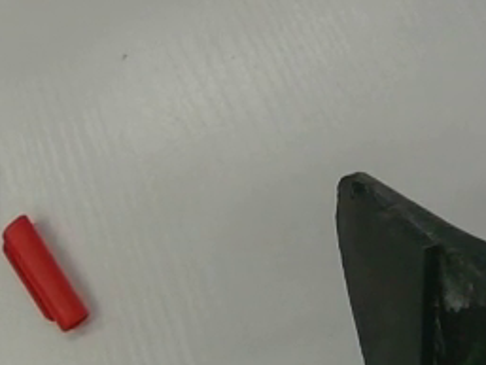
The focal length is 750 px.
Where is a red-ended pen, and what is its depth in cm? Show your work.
Pixel: (29, 254)
Edges: (10, 225), (74, 325)
Size in pixels = sqrt((74 - 10)^2 + (325 - 225)^2) = 119 px
Real size ≈ 4.1 cm
Depth = focal length * real size / size in pixels = 750 * 4.1 / 119 = 25.8 cm
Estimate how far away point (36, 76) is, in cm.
28.5
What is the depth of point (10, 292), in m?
0.26
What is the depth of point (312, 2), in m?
0.28
